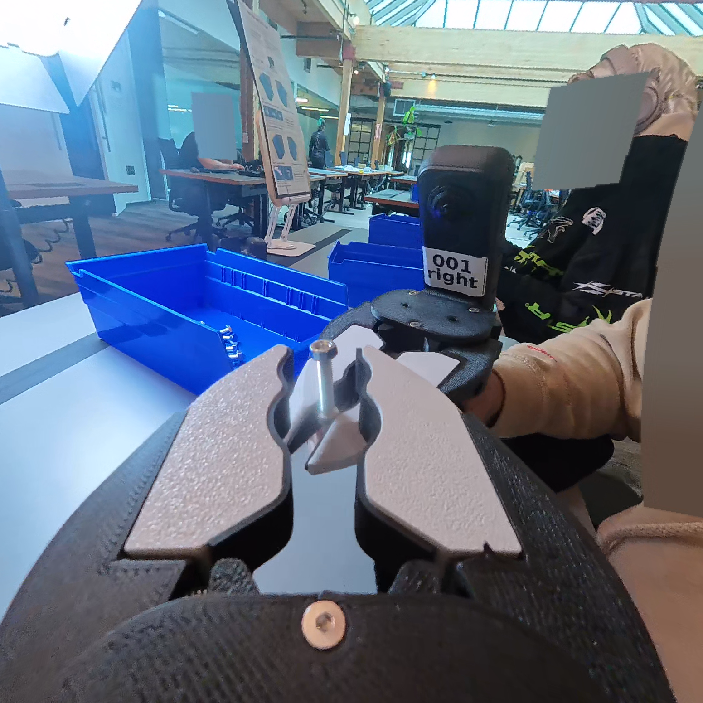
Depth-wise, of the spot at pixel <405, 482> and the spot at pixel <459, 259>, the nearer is the spot at pixel <405, 482>.
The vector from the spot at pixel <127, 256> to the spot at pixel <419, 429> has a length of 542 mm.
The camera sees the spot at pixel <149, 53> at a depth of 4988 mm.
